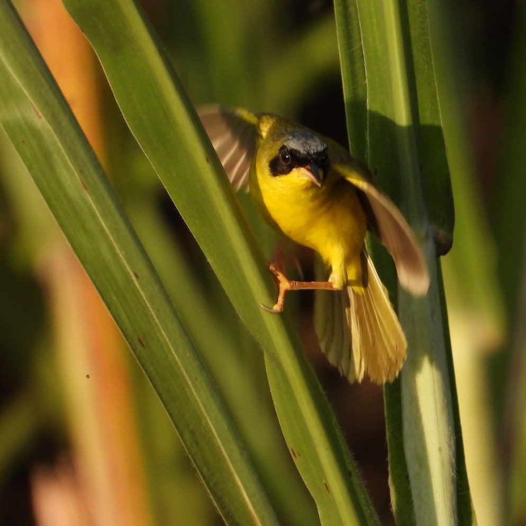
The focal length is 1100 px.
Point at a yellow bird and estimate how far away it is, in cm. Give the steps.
Location: (328, 228)
Endpoints: (242, 110), (402, 363)
Apparent size = √((402 - 242)² + (363 - 110)²) = 299 px
True size ≈ 8.8 cm
Depth = focal length · true size / apparent size = 1100 · 8.8 / 299 = 32.4 cm
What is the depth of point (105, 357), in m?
0.34
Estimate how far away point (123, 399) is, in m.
0.34
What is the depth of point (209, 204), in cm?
24.2
